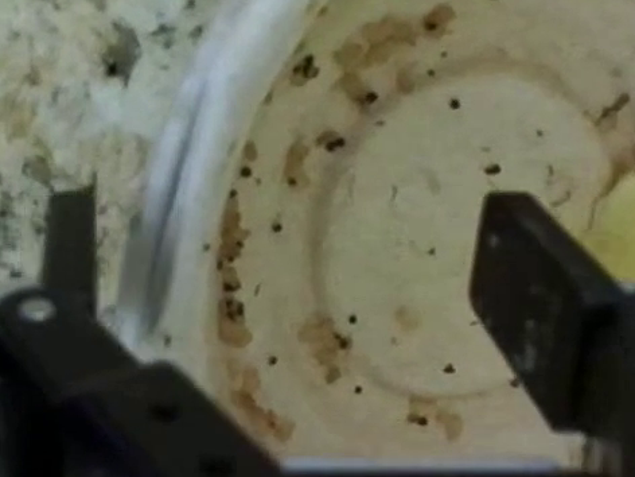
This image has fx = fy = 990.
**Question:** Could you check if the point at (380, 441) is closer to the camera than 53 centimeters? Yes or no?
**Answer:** yes

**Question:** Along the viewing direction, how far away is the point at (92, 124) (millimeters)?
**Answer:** 218 millimeters

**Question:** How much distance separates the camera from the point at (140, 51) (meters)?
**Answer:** 0.219 meters

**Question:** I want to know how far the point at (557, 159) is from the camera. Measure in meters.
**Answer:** 0.257 meters

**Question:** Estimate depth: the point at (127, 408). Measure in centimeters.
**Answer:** 9.4 centimeters

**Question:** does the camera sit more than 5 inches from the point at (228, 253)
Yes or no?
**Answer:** yes

